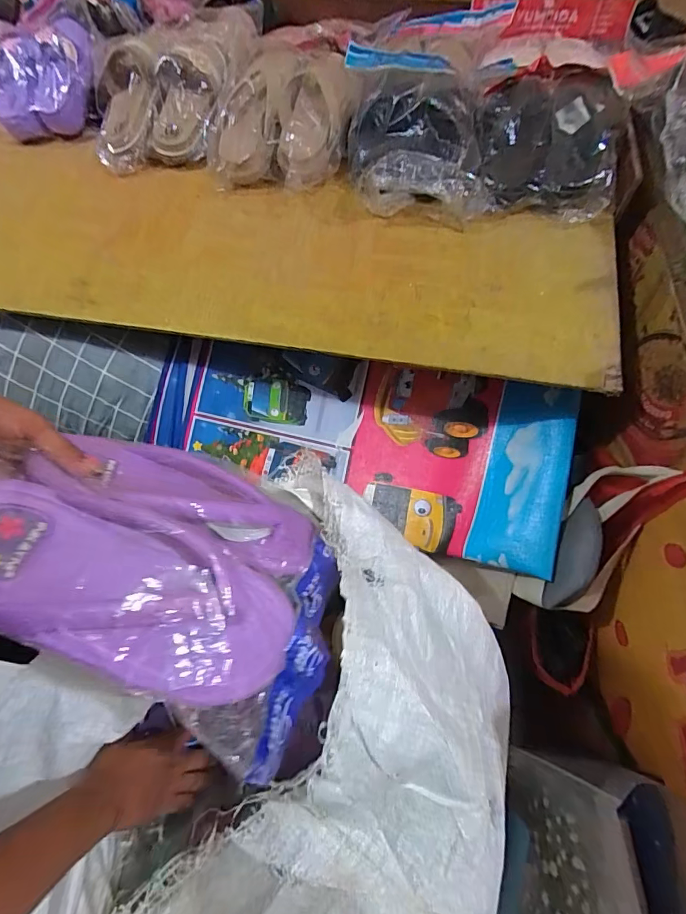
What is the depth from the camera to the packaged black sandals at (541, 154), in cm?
64.5
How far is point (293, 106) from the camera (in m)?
0.650
